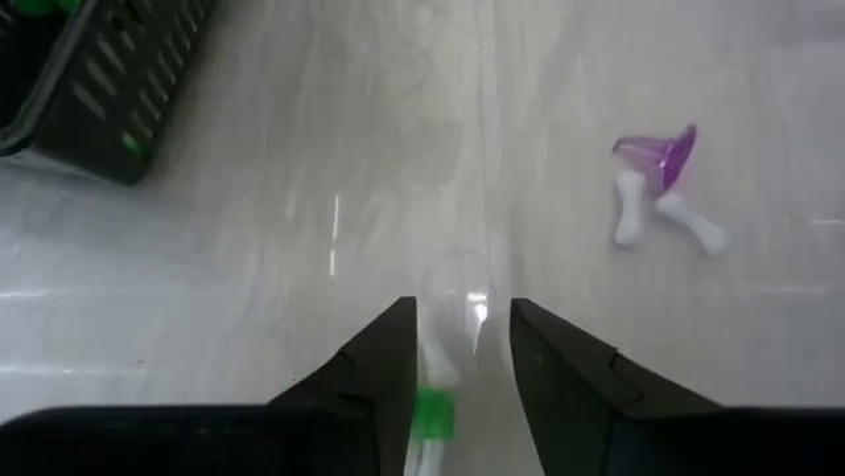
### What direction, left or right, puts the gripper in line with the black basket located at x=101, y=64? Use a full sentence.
The black basket located at x=101, y=64 lies to the gripper's left.

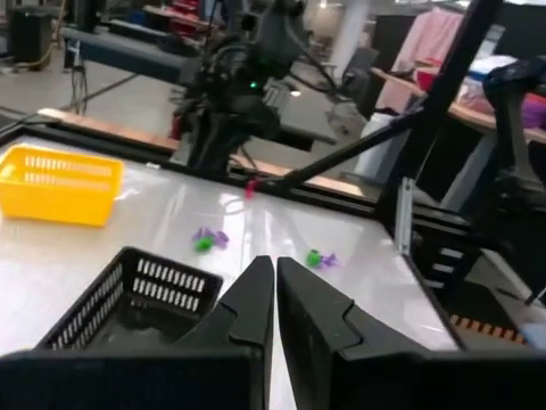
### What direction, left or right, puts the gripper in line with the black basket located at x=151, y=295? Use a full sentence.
The black basket located at x=151, y=295 lies to the gripper's left.

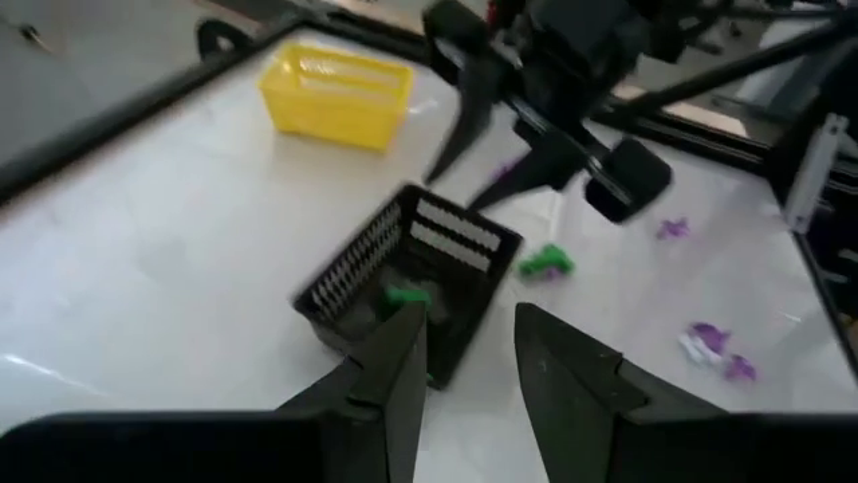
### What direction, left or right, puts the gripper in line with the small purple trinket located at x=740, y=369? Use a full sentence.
The small purple trinket located at x=740, y=369 lies to the gripper's right.

